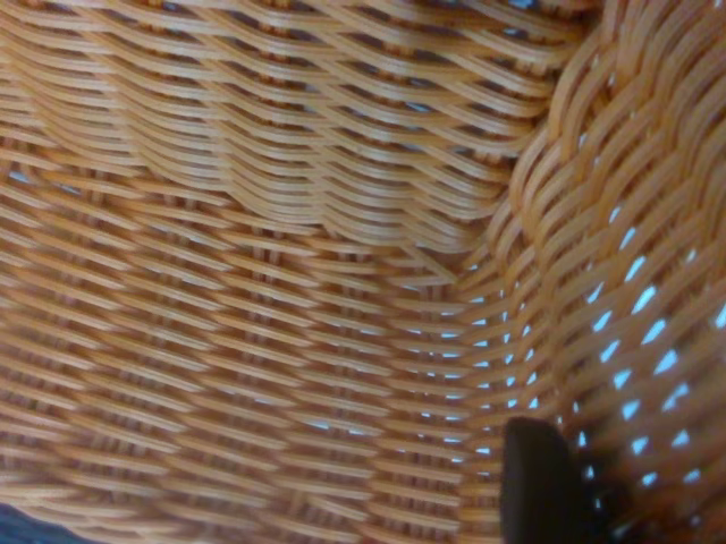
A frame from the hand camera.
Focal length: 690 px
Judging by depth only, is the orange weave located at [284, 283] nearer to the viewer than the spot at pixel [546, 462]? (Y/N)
N.
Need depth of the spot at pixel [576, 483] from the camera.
It's about 4 inches away.
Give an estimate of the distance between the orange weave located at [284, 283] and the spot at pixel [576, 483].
Approximately 4 inches.
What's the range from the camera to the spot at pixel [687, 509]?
The spot at pixel [687, 509] sits about 3 inches away.
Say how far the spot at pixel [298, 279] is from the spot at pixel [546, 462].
I'd say 3 inches.
